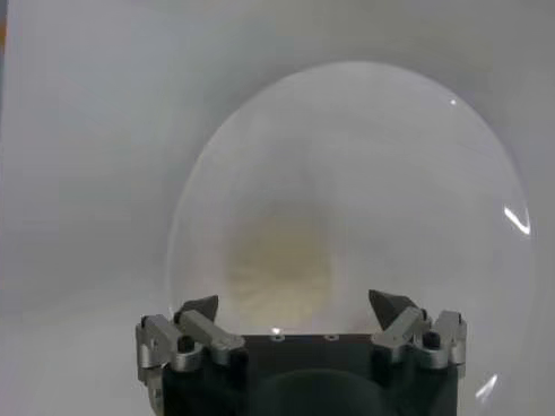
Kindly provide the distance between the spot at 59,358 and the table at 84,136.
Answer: About 6.3in.
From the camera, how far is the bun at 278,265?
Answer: It's about 11.9in away.
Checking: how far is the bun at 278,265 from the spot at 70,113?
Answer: It's about 7.5in.
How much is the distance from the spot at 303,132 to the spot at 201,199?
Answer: 3.9in
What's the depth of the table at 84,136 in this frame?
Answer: Somewhere near 10.7in.
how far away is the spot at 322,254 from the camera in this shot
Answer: The spot at 322,254 sits about 12.3in away.
